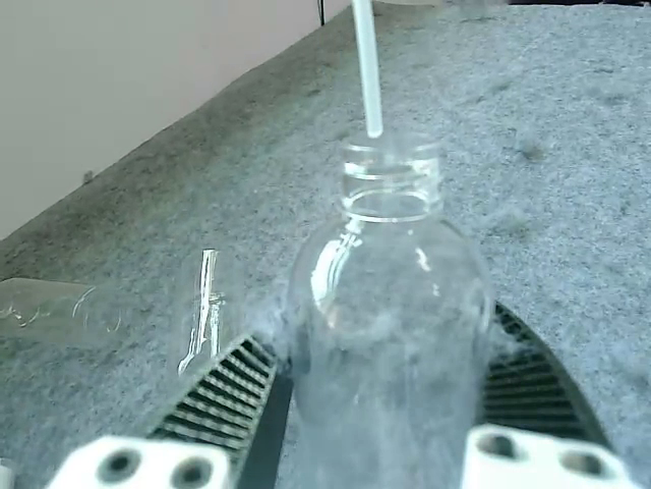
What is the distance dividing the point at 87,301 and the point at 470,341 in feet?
1.030

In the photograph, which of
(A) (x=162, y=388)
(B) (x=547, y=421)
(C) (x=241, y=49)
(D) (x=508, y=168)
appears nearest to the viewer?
(B) (x=547, y=421)

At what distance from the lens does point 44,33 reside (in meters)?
0.397

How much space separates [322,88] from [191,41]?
0.153 m

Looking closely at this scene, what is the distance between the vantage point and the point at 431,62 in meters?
0.494

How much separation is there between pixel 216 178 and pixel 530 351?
14.23 inches

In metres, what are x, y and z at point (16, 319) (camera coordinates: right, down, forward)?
(-0.223, 0.055, 0.334)

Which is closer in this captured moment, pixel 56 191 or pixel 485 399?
pixel 485 399

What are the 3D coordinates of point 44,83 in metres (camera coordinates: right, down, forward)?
(-0.250, -0.143, 0.410)

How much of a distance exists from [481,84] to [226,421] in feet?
1.403

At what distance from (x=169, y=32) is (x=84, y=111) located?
12.3 cm

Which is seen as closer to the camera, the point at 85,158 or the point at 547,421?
the point at 547,421

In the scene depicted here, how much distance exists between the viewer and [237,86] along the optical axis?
21.85 inches

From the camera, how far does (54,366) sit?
0.974 ft

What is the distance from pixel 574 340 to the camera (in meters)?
0.232

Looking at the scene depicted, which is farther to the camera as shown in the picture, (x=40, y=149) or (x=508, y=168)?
(x=40, y=149)

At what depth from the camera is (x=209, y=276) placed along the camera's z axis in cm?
32.6

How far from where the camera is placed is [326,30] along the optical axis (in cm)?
63.2

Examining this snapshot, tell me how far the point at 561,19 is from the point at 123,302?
522 millimetres

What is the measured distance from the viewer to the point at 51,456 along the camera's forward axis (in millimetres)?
249

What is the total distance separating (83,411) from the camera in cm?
26.6

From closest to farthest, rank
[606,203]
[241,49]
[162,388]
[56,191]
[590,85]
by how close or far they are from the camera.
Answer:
1. [162,388]
2. [606,203]
3. [590,85]
4. [56,191]
5. [241,49]

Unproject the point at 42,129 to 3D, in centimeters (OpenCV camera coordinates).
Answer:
(-25.8, -10.3, 42.1)
